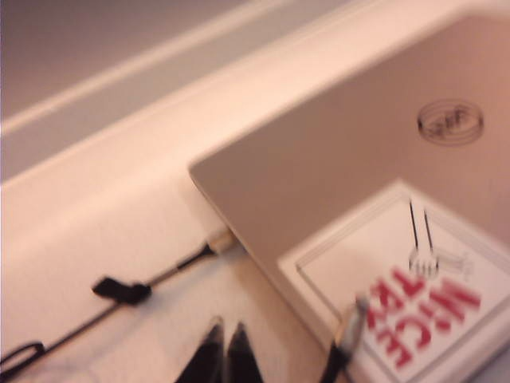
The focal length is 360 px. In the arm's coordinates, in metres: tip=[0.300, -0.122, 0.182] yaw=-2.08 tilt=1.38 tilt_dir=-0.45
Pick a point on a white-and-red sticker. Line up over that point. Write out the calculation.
White-and-red sticker: pixel (414, 295)
Going straight down, the gripper lands: below the picture
Gap right in the picture ≈ 0.060 m
Gap up in the picture ≈ 0.051 m
Picture right, in the arm's axes = (cos(yaw), sin(yaw)) = (cos(-2.08), sin(-2.08)) = (-0.487, -0.873)
Picture up, in the arm's axes = (-sin(yaw), cos(yaw)) = (0.873, -0.487)
Move = gap right × picture right + gap up × picture up = 0.060 × (-0.487, -0.873) + 0.051 × (0.873, -0.487) = (0.015, -0.077) m
Target = tip + move = (0.300, -0.122) + (0.015, -0.077) = (0.315, -0.199) m
Length of the move = √(0.015² + (-0.077)²) = 0.078 m
Lined up before moving (within 0.02 m)? 0.078 ≥ 0.02, so no
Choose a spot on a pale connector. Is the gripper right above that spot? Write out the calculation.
Pale connector: pixel (221, 240)
Going straight down, the gripper lands: below the picture
Gap right in the picture ≈ -0.043 m
Gap up in the picture ≈ 0.110 m
Picture right, in the arm's axes = (cos(yaw), sin(yaw)) = (cos(-2.08), sin(-2.08)) = (-0.487, -0.873)
Picture up, in the arm's axes = (-sin(yaw), cos(yaw)) = (0.873, -0.487)
Move = gap right × picture right + gap up × picture up = -0.043 × (-0.487, -0.873) + 0.110 × (0.873, -0.487) = (0.117, -0.016) m
Target = tip + move = (0.300, -0.122) + (0.117, -0.016) = (0.417, -0.138) m
Length of the move = √(0.117² + (-0.016)²) = 0.118 m
Lined up (within 0.02 m)? 0.118 ≥ 0.02, so no
